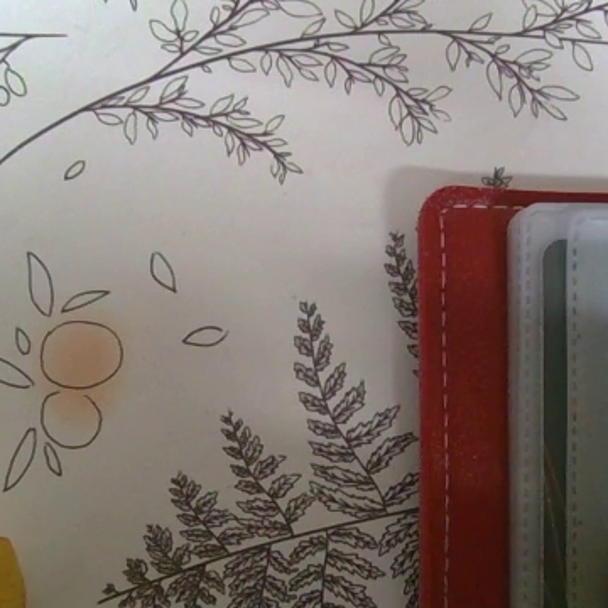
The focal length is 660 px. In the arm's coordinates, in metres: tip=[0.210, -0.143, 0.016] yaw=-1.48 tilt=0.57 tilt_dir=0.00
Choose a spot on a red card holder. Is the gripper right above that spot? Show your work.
Red card holder: at (465, 220)
Where the gripper would land: (343, 551)
Gap right in the picture ≈ 0.021 m
Gap up in the picture ≈ 0.050 m
Picture right, in the arm's axes = (cos(yaw), sin(yaw)) = (cos(-1.48), sin(-1.48)) = (0.091, -0.996)
Picture up, in the arm's axes = (-sin(yaw), cos(yaw)) = (0.996, 0.091)
Move = gap right × picture right + gap up × picture up = 0.021 × (0.091, -0.996) + 0.050 × (0.996, 0.091) = (0.052, -0.016) m
Goal = tip + move = (0.210, -0.143) + (0.052, -0.016) = (0.262, -0.159) m
Distance to move = √(0.052² + (-0.016)²) = 0.054 m
Lined up (within 0.02 m)? 0.054 ≥ 0.02, so no
